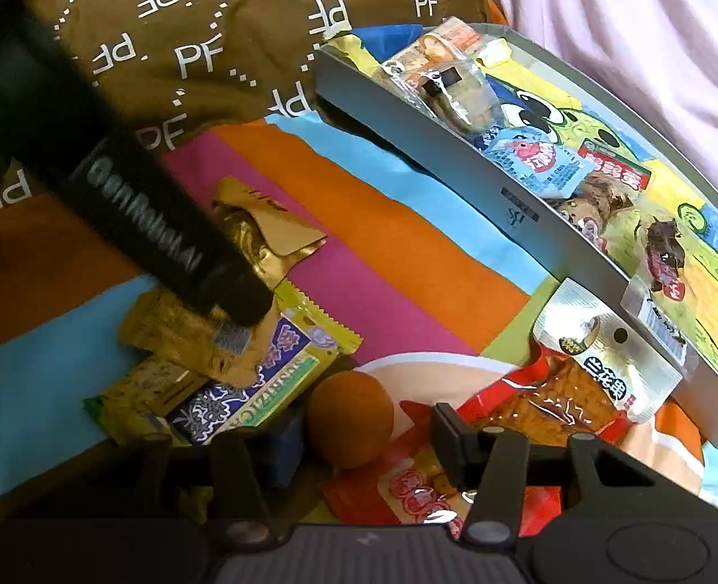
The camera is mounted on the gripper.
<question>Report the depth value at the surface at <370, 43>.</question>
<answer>257 mm</answer>
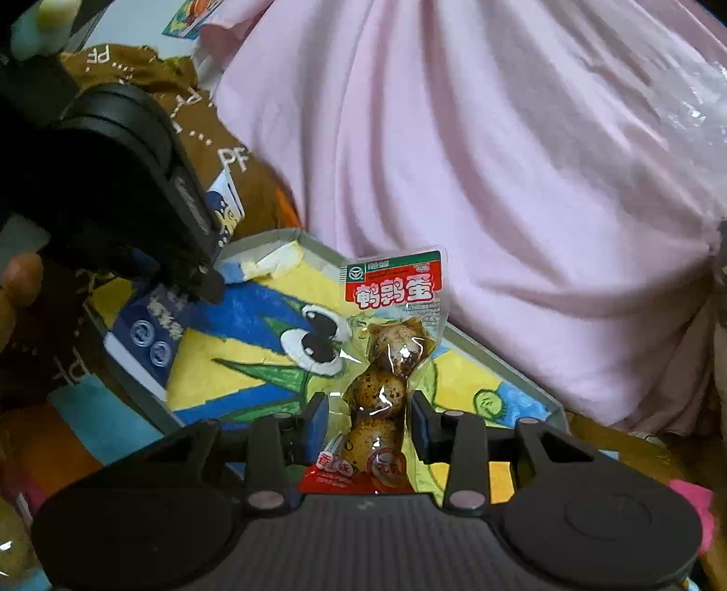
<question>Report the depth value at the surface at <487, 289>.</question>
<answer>352 mm</answer>
